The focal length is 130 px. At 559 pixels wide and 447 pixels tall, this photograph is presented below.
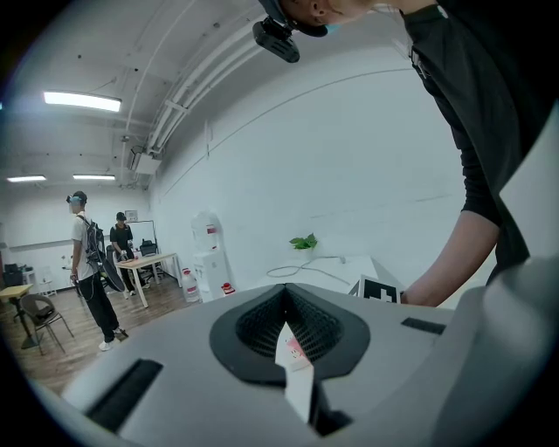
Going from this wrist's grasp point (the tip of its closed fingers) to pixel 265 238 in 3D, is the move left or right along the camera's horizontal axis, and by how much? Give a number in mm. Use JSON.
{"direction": "left", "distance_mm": 153}

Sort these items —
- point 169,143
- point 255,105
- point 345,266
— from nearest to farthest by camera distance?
1. point 345,266
2. point 255,105
3. point 169,143

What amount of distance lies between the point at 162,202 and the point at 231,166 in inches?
105.27

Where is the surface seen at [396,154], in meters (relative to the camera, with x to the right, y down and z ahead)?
(0.791, -0.471, 0.682)

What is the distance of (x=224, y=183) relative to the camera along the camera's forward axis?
144.0cm

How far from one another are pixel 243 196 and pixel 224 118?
123.2 centimetres

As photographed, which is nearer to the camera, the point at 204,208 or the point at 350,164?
the point at 350,164

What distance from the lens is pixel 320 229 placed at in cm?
96.9

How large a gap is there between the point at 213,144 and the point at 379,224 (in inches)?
81.46

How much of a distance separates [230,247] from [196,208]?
34.74 inches

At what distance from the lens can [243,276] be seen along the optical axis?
137.4 centimetres

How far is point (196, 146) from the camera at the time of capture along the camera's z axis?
69.40 inches

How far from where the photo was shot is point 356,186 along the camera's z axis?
2.733 feet

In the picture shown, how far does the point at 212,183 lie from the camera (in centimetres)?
154.5

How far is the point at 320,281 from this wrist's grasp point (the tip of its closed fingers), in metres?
0.570

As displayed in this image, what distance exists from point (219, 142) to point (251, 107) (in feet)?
1.943

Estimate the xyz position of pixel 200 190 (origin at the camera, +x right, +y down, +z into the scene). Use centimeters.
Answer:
(-116.3, -44.8, 169.1)

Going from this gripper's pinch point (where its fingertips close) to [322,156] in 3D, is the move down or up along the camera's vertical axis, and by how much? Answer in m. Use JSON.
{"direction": "up", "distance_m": 0.554}

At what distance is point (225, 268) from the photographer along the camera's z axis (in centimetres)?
145.1

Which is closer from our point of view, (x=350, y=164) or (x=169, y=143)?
(x=350, y=164)

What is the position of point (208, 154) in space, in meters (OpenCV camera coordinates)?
(-1.026, -0.952, 1.589)

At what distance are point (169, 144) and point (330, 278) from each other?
427.0cm

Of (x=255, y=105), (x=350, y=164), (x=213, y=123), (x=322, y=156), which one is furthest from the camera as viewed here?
(x=213, y=123)

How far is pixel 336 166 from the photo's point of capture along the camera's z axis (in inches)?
34.87

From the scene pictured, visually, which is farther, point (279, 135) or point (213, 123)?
point (213, 123)

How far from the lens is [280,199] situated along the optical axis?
3.637 ft

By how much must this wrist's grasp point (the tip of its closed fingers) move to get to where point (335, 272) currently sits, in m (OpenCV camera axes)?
(0.284, 0.222, 0.547)
